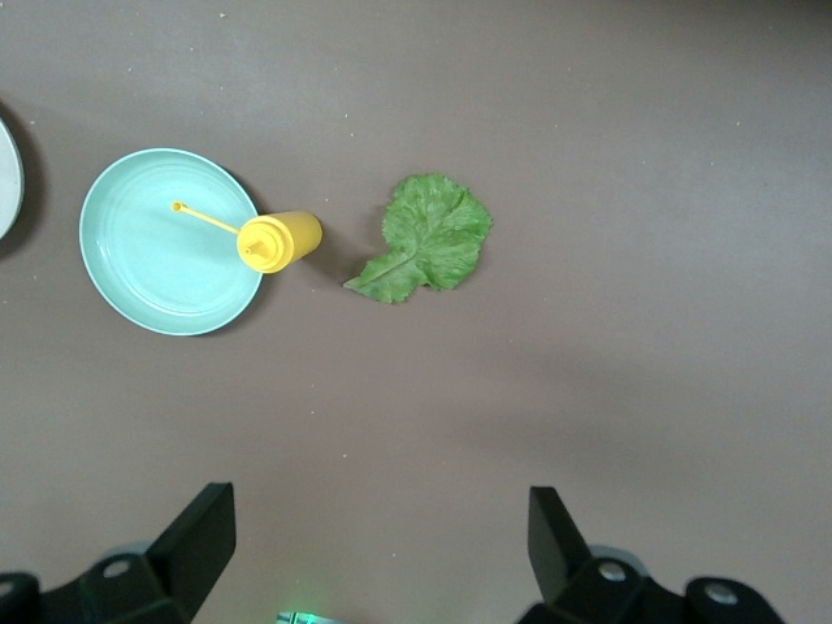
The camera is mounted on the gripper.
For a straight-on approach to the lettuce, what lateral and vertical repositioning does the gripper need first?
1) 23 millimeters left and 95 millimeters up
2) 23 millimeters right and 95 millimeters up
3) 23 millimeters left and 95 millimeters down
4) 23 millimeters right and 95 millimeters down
2
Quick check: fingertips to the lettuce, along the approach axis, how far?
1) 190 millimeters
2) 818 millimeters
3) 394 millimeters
3
